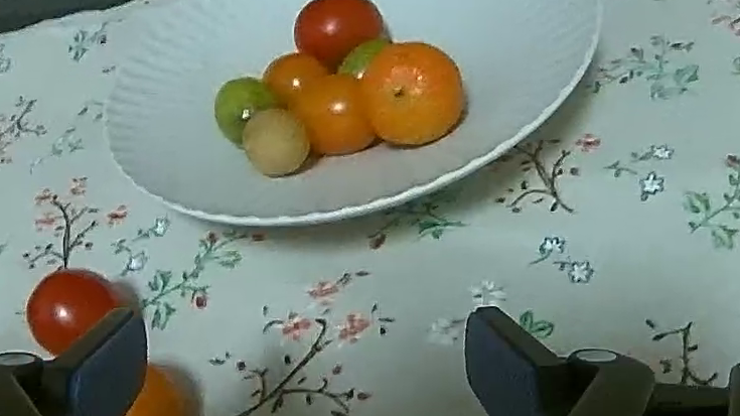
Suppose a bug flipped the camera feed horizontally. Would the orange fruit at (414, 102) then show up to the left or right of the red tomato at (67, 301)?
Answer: left
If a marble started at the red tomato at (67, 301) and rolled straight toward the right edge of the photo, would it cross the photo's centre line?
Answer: yes
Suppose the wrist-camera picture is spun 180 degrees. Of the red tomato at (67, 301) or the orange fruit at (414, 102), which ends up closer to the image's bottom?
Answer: the orange fruit
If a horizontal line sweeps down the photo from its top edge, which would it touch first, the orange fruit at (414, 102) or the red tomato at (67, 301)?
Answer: the orange fruit
